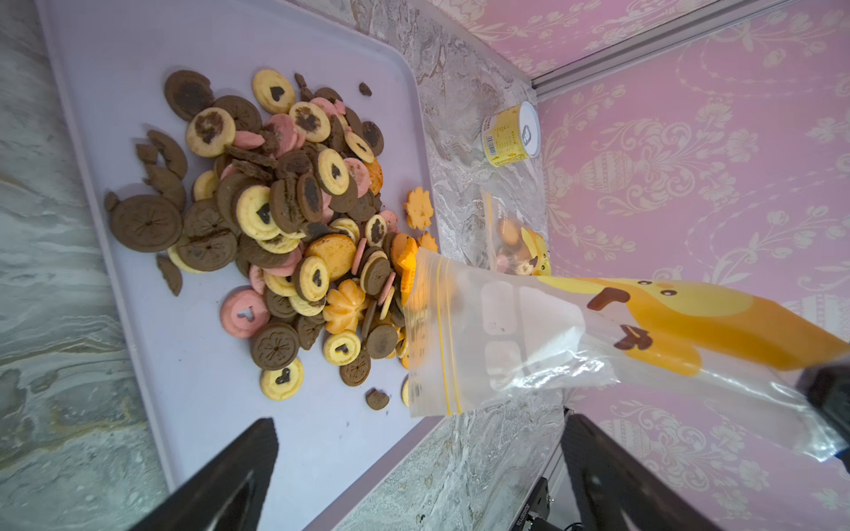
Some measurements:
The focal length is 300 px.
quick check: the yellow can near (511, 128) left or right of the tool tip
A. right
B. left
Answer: A
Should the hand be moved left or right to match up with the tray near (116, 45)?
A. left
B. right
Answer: A
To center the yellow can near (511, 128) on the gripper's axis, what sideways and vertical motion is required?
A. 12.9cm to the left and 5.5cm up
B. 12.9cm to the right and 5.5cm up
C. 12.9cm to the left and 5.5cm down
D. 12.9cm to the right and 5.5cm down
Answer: B
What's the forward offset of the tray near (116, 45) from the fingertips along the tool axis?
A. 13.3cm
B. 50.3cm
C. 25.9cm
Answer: A
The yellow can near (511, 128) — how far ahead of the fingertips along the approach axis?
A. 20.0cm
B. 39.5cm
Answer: B
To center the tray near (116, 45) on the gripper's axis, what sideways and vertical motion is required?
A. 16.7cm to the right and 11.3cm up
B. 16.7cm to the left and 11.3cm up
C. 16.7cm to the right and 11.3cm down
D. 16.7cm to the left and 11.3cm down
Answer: B
